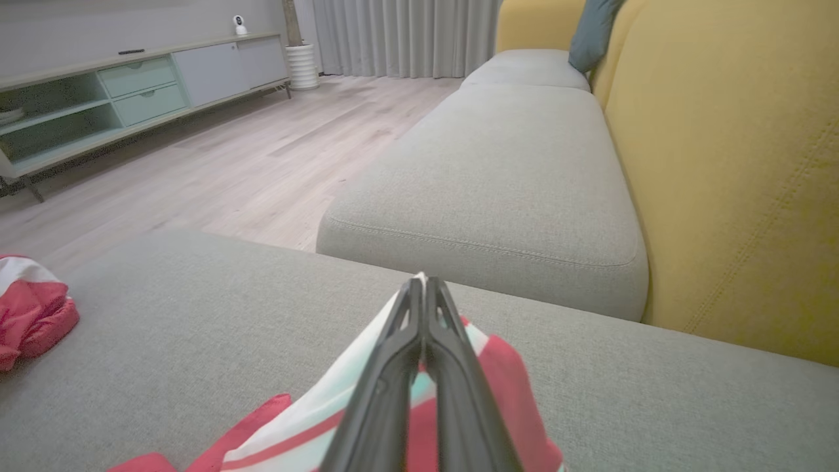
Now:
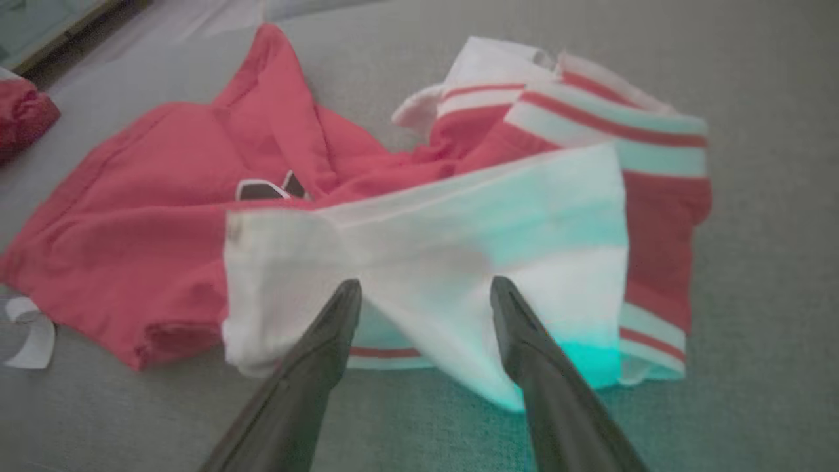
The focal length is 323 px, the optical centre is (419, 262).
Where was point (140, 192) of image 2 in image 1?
out of view
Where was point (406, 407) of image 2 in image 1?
out of view
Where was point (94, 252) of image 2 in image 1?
out of view
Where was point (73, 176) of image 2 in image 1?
out of view
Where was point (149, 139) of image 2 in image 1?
out of view
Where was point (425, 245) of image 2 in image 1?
out of view
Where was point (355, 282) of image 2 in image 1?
out of view
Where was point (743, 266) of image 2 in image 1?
out of view
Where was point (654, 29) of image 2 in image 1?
out of view
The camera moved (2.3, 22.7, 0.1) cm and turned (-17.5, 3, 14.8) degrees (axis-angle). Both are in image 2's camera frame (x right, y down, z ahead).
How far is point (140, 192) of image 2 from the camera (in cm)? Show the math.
In image 1: out of view, so can't triangulate
Depth ≈ 19.9 cm
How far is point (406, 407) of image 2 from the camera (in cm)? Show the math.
In image 1: out of view, so can't triangulate
Depth ≈ 13.2 cm
